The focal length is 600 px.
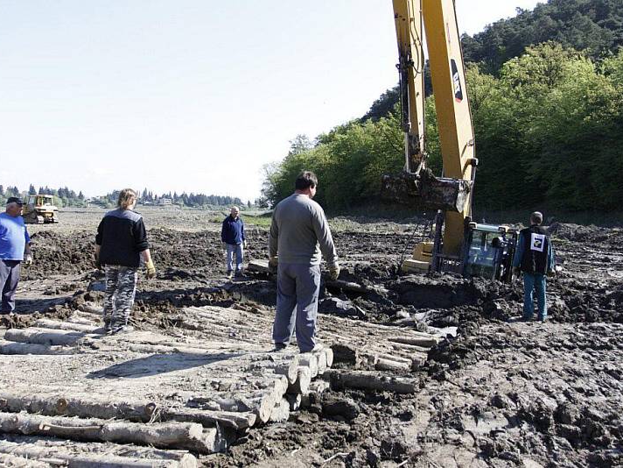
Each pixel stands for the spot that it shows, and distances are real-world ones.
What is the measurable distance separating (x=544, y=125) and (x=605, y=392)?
33.5m

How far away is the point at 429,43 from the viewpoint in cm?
1108

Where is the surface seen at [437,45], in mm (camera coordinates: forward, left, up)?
(10979, -2294, 3444)

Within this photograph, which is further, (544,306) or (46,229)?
(46,229)

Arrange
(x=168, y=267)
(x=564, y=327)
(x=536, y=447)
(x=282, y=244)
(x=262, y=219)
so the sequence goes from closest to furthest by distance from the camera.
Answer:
(x=536, y=447) → (x=282, y=244) → (x=564, y=327) → (x=168, y=267) → (x=262, y=219)

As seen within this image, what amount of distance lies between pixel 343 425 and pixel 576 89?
3579cm

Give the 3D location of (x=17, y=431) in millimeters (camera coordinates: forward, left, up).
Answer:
(4396, 2123, -1423)

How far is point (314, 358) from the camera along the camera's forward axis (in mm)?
5528

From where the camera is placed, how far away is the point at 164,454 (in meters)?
3.89

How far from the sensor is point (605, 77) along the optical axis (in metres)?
36.1

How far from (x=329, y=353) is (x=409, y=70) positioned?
6.76 m

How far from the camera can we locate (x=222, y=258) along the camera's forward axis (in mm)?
18857

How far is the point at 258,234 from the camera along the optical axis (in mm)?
30310

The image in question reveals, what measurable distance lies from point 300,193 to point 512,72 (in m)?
44.8

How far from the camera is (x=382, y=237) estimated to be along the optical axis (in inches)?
1105

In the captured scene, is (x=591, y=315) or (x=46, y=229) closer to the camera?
(x=591, y=315)

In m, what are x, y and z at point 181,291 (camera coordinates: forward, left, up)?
(12.19, 2.61, -1.15)

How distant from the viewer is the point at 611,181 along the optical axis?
3240 centimetres

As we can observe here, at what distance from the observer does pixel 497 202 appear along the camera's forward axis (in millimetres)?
42646

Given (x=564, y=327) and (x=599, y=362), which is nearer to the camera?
(x=599, y=362)

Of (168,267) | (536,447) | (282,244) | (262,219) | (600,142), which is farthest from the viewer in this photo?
(262,219)

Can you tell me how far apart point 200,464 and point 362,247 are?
1908cm

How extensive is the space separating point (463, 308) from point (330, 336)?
3.18 meters
